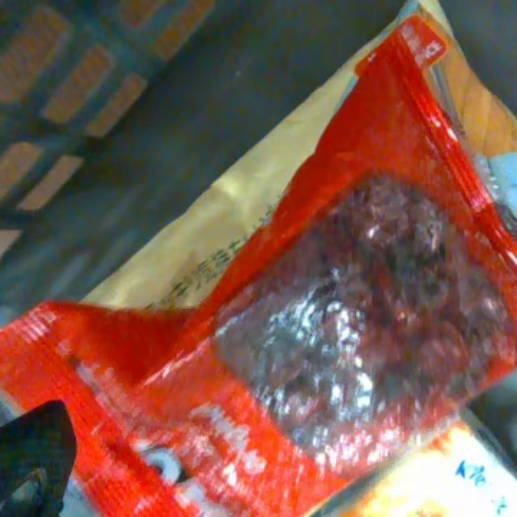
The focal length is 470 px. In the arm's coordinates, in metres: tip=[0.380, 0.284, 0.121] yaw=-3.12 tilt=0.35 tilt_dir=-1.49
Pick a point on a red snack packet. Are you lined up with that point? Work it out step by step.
Red snack packet: pixel (382, 303)
Spot straight below the gripper: (304, 369)
Gap right in the image ≈ 0.020 m
Gap up in the image ≈ 0.019 m
Image right, in the arm's axes = (cos(yaw), sin(yaw)) = (cos(-3.12), sin(-3.12)) = (-1.000, -0.022)
Image up, in the arm's axes = (-sin(yaw), cos(yaw)) = (0.022, -1.000)
Move = gap right * image right + gap up * image up = 0.020 * (-1.000, -0.022) + 0.019 * (0.022, -1.000) = (-0.020, -0.019) m
Goal = tip + move = (0.380, 0.284) + (-0.020, -0.019) = (0.360, 0.265) m
Distance to move = sqrt((-0.020)^2 + (-0.019)^2) = 0.028 m
Lined up (within 0.02 m)? 0.028 >= 0.02, so no
